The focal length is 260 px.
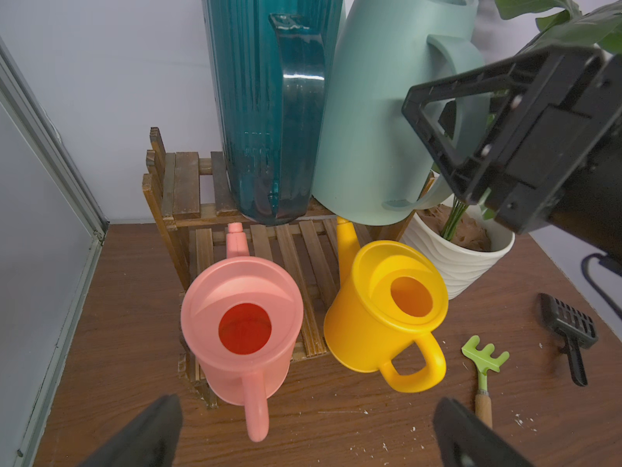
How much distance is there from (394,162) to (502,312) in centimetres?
56.2

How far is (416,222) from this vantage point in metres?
0.478

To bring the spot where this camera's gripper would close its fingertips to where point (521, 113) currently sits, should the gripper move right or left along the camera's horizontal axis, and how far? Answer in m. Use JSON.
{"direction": "right", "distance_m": 0.105}

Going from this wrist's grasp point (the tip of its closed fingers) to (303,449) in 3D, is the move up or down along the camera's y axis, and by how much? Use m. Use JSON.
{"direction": "down", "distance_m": 0.246}

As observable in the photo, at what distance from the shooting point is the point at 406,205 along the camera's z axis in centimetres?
25.6

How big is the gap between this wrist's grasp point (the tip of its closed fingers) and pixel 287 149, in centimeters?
13.2

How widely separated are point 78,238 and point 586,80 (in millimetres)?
712

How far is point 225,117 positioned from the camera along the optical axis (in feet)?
0.677

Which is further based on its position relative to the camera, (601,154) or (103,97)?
(103,97)

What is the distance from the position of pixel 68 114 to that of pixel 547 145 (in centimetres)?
61.3

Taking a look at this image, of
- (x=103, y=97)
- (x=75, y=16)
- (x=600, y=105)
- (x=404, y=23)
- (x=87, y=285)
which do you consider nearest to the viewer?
(x=600, y=105)

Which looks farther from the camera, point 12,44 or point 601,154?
point 12,44

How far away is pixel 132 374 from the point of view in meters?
0.405

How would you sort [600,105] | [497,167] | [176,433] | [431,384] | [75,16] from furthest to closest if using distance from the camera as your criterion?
[75,16] > [431,384] > [497,167] > [600,105] > [176,433]

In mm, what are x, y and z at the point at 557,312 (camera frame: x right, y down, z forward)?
(545, 164, 584)

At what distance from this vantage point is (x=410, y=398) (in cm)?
44.5

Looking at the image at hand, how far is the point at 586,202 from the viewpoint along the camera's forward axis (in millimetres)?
133

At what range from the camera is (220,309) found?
8.16 inches

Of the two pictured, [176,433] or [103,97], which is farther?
[103,97]

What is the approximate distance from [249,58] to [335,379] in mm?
449

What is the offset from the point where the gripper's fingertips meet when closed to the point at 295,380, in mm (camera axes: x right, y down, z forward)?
(-25, 181, 346)

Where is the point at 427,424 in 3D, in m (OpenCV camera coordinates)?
(0.193, 0.296, 0.421)

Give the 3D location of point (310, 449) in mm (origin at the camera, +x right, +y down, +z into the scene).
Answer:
(-2, 303, 375)

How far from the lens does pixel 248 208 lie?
0.818 ft

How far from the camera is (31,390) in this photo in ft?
1.205

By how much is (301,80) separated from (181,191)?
182 millimetres

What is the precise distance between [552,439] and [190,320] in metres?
0.619
